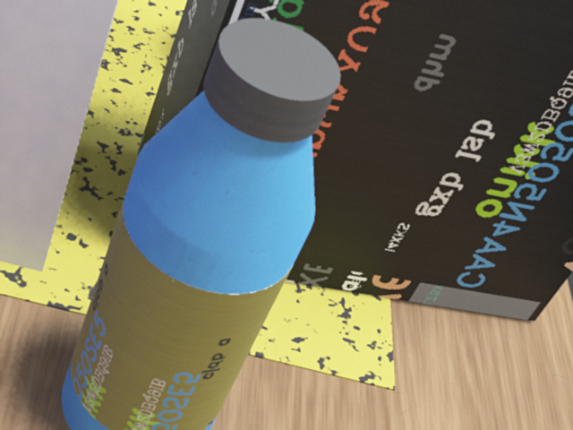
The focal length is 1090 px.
Prompt: how far away is the surface at column 435, row 13 from the camera in this shot
Response: approximately 32.4 cm

Prompt: Please identify which of the surface at column 480, row 388 and the bottle near column 204, row 237 is nearest the camera.
Response: the bottle near column 204, row 237

Prompt: How far into the scene is the surface at column 141, row 270, counting from the camera?
Response: approximately 27.8 cm

Prompt: Can you tell how far the surface at column 221, row 329 is from the camera?
Response: approximately 28.6 cm

Prompt: Work out whether the surface at column 12, row 145 or the surface at column 194, row 304 is the more distant one.
Response: the surface at column 12, row 145

